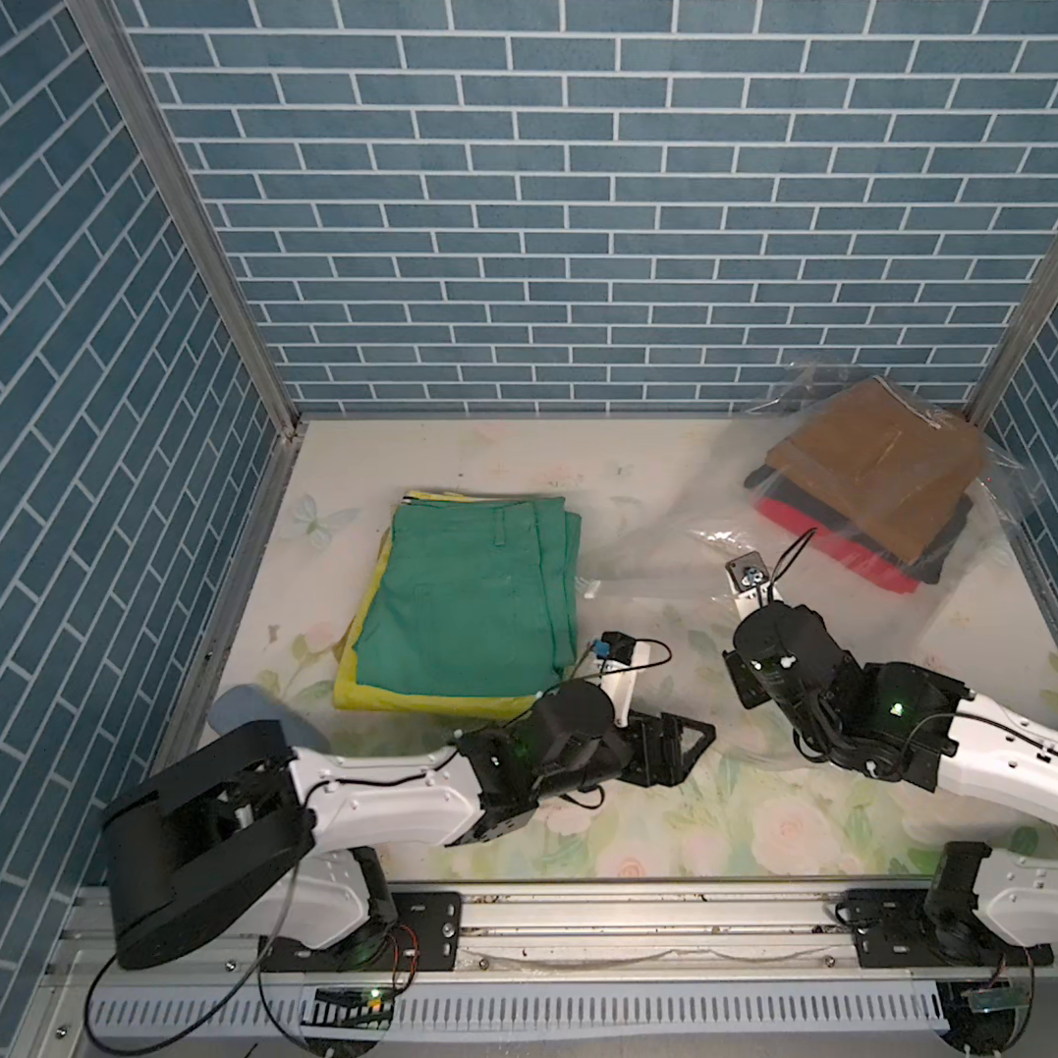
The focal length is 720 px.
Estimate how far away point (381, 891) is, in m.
0.664
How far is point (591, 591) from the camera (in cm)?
90.0
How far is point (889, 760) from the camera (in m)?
0.522
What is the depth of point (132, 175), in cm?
87.3
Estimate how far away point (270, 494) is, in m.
1.186
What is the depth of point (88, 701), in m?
0.790
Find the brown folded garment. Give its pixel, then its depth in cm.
(873, 455), 107.6 cm
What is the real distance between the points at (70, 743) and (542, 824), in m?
0.509
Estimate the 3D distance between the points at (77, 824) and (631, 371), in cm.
92.7
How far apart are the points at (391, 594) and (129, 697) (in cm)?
32.2
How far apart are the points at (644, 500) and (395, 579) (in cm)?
39.3
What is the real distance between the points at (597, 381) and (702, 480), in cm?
24.7
